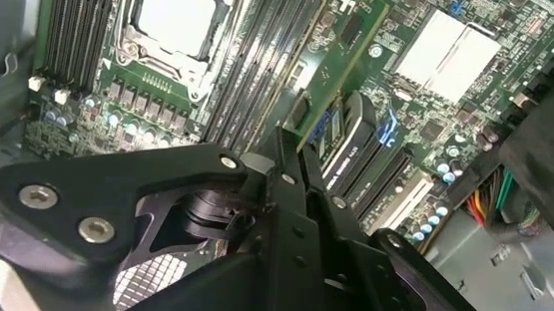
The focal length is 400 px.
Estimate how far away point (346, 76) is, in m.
0.255
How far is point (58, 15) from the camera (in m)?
0.262
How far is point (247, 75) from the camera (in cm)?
26.3
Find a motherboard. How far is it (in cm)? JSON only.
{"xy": [176, 41], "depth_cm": 25.5}
